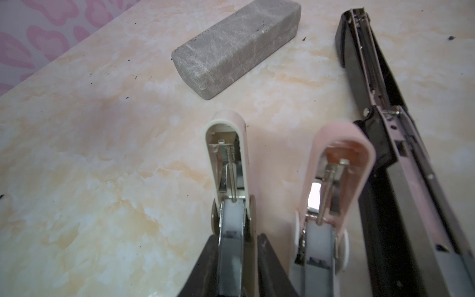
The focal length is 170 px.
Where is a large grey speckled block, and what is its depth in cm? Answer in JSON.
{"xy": [223, 52], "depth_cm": 17.7}
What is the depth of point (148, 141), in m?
0.18
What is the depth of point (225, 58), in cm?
17.4
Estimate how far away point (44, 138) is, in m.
0.21
